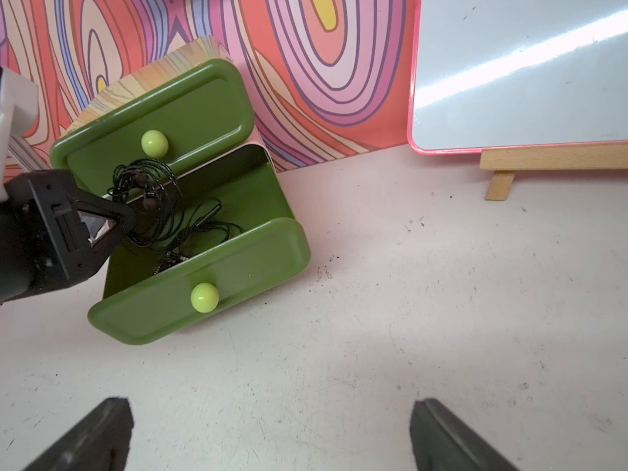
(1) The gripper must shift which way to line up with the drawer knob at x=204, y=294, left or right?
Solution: left
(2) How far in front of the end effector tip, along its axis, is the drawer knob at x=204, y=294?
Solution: 150 mm
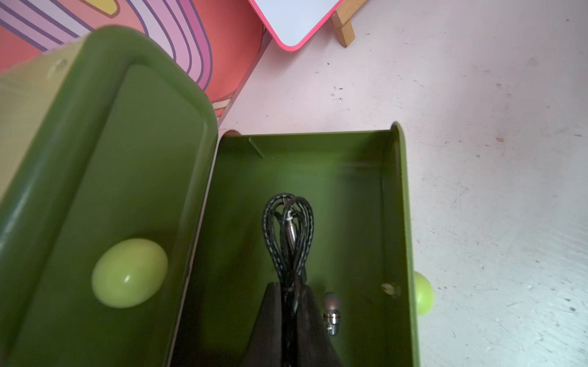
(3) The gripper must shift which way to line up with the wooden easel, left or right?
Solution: right
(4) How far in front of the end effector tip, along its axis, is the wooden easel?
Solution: 302 mm
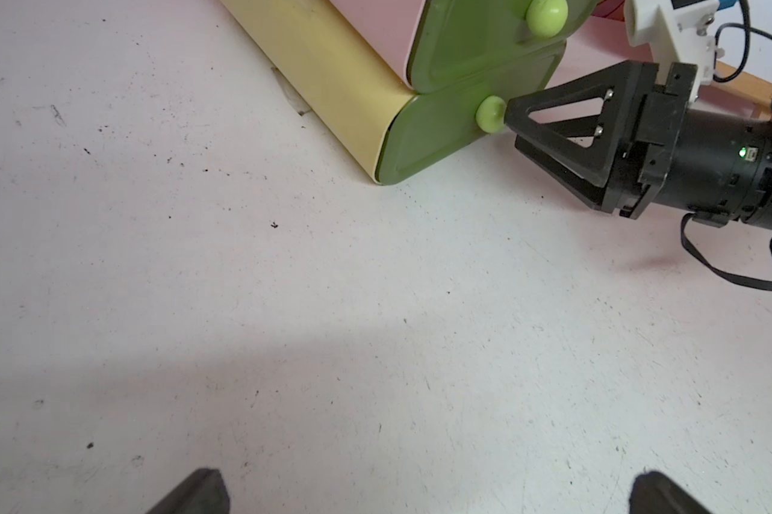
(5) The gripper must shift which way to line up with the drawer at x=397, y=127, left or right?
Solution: left
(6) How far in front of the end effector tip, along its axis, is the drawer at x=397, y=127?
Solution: 179 mm
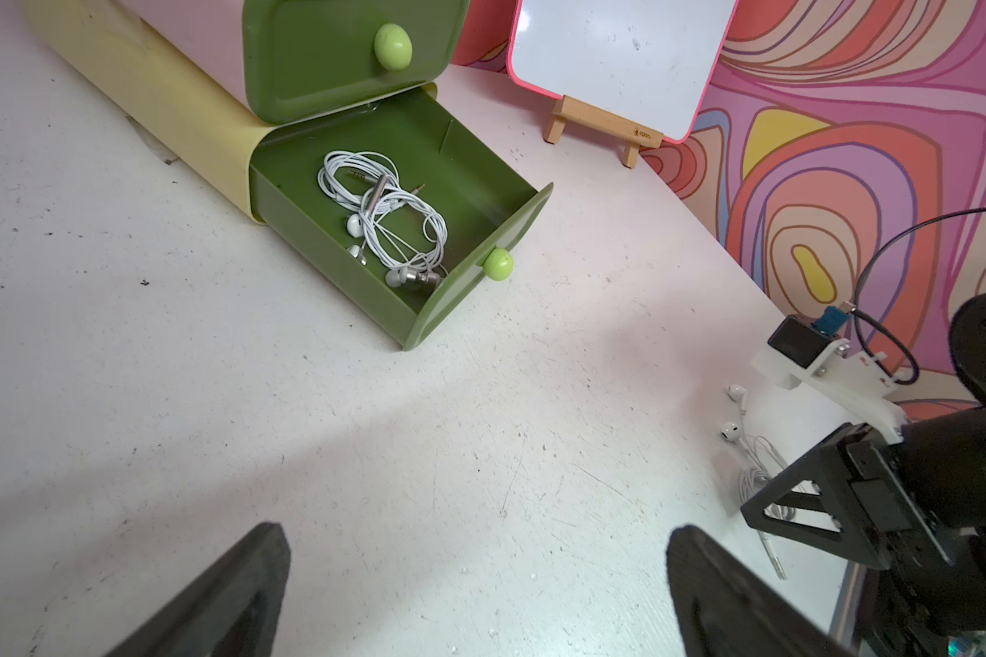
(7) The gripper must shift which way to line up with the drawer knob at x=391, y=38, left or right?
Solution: left
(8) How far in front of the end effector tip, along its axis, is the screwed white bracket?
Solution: 154 mm
